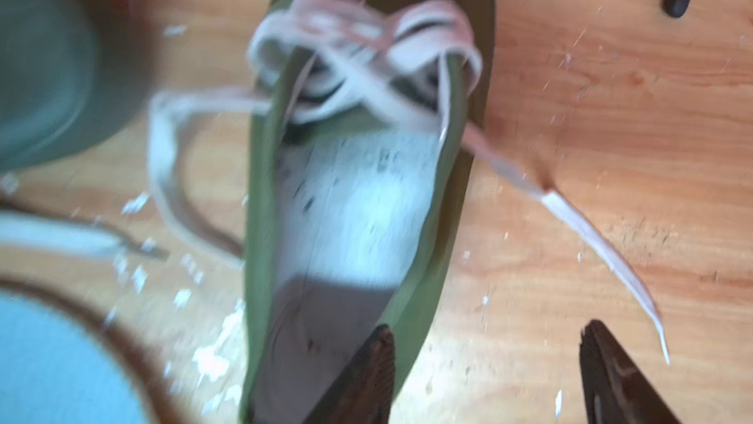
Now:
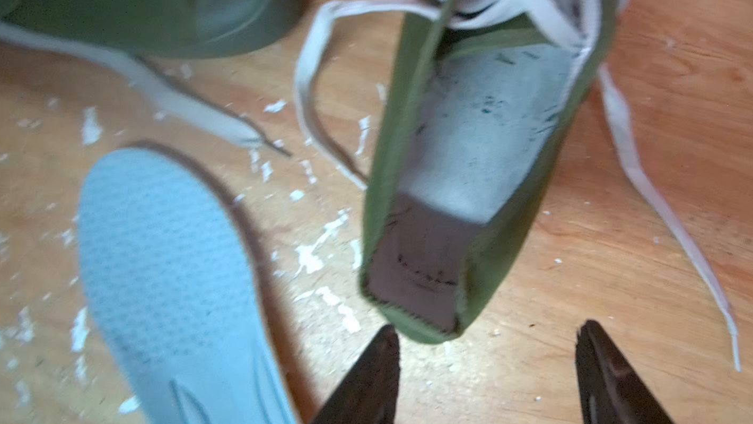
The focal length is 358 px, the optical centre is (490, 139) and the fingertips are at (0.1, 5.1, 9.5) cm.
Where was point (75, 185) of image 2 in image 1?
out of view
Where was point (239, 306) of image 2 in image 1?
out of view
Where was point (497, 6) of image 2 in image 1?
[343, 89]
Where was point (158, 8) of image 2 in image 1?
out of view
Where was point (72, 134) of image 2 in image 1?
out of view
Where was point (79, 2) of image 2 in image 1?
out of view
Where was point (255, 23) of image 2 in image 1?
[79, 121]
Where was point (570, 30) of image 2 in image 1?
[420, 115]
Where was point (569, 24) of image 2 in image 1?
[417, 110]
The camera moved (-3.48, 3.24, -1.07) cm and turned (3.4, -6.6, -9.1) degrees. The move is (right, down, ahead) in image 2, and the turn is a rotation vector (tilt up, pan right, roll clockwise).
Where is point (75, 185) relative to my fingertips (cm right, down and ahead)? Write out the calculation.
In image 1: out of view, so can't triangulate
Depth ≈ 20.0 cm
Right of the camera ≈ -23.4 cm
Down from the camera ≈ 2.4 cm
Offset = (right, down, depth) - fingertips = (-23.4, 2.4, 20.0) - (0.1, 5.1, 9.5) = (-23.5, -2.7, 10.5) cm
If I closed now, would that point be between the fingertips? no
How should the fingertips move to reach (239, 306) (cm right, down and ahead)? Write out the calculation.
In image 1: out of view, so can't triangulate
Depth ≈ 19.8 cm
Right of the camera ≈ -13.9 cm
Down from the camera ≈ 8.6 cm
Offset = (right, down, depth) - fingertips = (-13.9, 8.6, 19.8) - (0.1, 5.1, 9.5) = (-14.0, 3.5, 10.3) cm
If I closed now, would that point be between the fingertips? no
